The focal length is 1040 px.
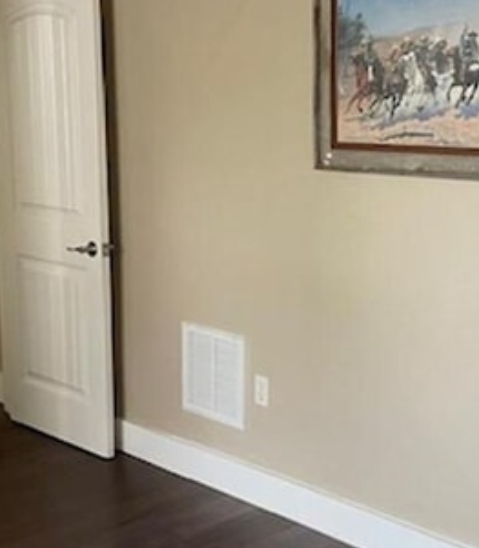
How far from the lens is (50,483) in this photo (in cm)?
421

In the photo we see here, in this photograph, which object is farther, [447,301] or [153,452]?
[153,452]

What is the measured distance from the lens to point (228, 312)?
3924 mm

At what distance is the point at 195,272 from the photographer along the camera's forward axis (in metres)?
4.05

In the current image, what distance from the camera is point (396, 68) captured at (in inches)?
123

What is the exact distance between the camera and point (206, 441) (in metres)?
4.12

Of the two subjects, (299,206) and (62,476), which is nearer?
(299,206)

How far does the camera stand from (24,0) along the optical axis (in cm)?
448

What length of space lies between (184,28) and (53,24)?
0.71m

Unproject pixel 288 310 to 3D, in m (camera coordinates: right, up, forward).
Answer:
(0.18, -0.13, 3.67)

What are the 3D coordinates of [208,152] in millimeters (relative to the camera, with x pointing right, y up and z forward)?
(-111, 455, 3908)

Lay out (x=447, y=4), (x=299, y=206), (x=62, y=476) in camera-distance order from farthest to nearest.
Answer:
(x=62, y=476) > (x=299, y=206) > (x=447, y=4)

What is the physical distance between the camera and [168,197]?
413cm

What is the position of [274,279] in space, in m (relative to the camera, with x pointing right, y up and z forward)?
(0.13, -0.02, 3.71)

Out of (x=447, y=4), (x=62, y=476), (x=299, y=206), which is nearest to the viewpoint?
(x=447, y=4)

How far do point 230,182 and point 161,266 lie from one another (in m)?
0.57

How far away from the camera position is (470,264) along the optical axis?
3.01 meters

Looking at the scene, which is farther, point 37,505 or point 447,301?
point 37,505

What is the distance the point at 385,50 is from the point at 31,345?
2.38m

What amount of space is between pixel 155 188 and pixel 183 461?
3.62 ft

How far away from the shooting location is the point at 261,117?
12.0 feet

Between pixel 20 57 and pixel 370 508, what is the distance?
2468 millimetres

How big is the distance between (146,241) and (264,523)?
1.26m
